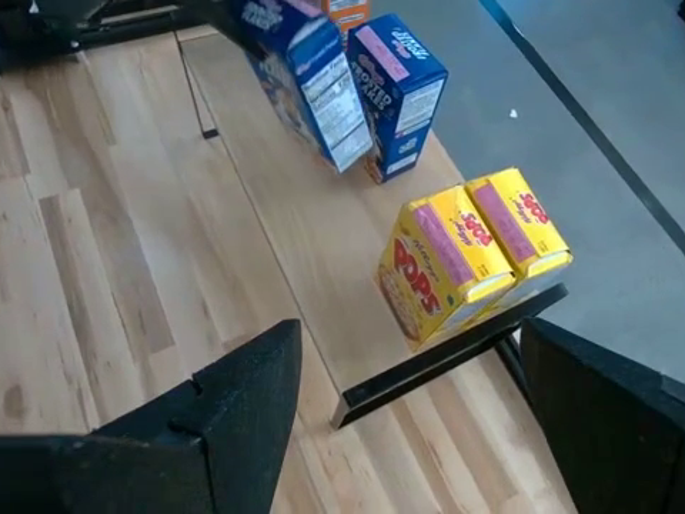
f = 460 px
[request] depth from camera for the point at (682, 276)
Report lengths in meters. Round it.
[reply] 1.59 meters
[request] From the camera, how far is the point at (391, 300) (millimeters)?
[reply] 372 millimeters
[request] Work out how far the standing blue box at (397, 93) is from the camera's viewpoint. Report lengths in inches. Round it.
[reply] 13 inches
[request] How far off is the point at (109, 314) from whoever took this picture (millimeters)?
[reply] 512 millimeters
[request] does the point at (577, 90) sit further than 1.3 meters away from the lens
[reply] Yes
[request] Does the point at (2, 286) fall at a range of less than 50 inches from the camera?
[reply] Yes
